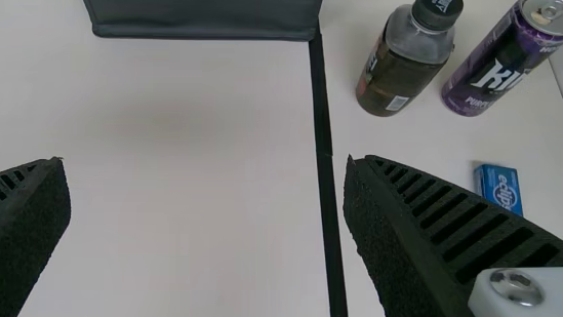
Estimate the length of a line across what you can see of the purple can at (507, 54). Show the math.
Physical size ≈ 5.6 cm
Endpoints: (489, 33), (525, 75)
Apparent size = sqrt((525 - 489)^2 + (75 - 33)^2) = 55 px
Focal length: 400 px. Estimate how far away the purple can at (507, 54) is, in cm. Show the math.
Depth = focal length * physical size / apparent size = 400 * 5.6 / 55 = 40.7 cm
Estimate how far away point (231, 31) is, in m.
0.53
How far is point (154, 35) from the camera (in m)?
0.54
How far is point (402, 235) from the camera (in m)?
0.08
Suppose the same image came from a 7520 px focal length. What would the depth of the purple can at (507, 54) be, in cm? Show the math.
Depth = focal length * physical size / apparent size = 7520 * 5.6 / 55 = 765.7 cm
